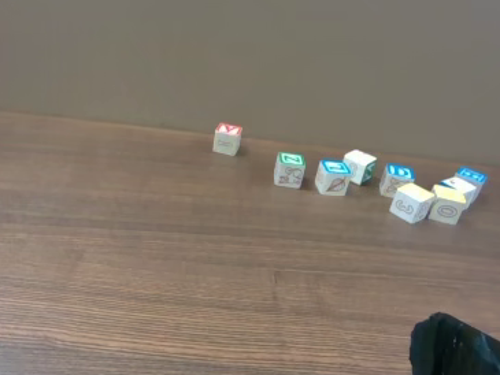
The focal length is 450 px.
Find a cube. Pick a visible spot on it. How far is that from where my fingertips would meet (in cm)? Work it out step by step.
Where the fingertips would meet: at (205, 337), depth ≈ 9.5 cm
Cube: at (414, 199), depth ≈ 47.4 cm
Forward = object depth − fingertip depth = 47.4 − 9.5 = 37.9 cm
Right of the fingertips ≈ 21.9 cm
Down from the fingertips ≈ -1.4 cm
Distance = √(forward² + right² + down²) = √(37.9² + 21.9² + (-1.4)²) = 43.8 cm
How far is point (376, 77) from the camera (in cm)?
59.1
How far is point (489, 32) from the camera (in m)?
0.560
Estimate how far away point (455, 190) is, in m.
0.495
